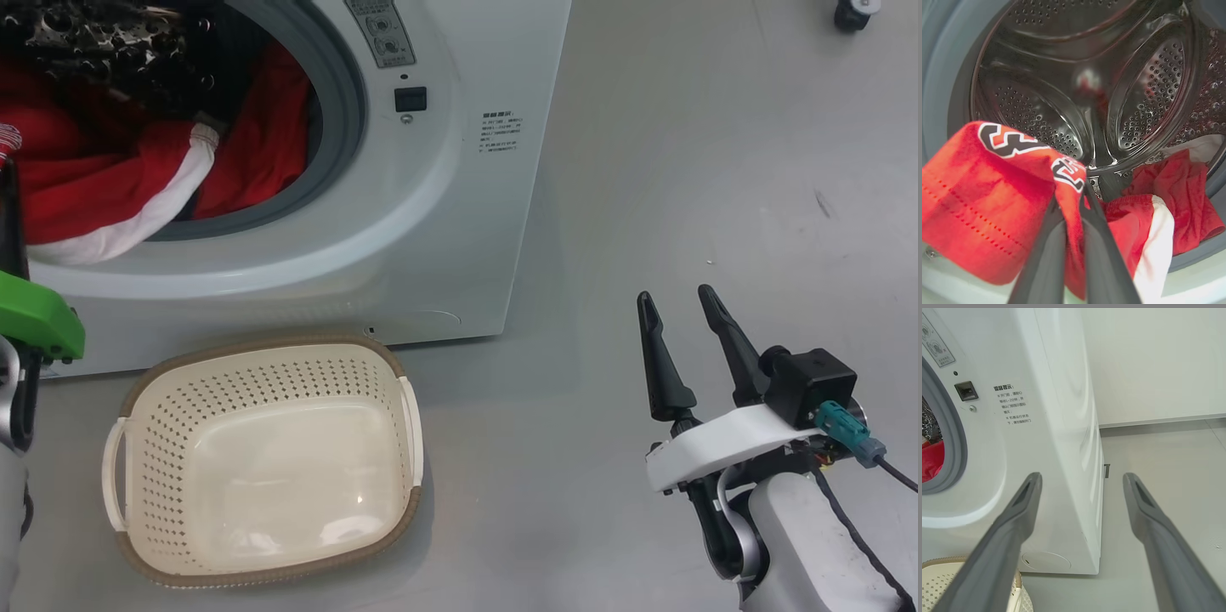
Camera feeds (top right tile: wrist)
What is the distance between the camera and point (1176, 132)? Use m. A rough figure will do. 0.48
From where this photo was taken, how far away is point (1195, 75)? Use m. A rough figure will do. 0.42
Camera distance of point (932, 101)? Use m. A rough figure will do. 0.13
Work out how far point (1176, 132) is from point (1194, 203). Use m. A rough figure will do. 0.28
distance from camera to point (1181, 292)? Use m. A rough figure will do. 0.23
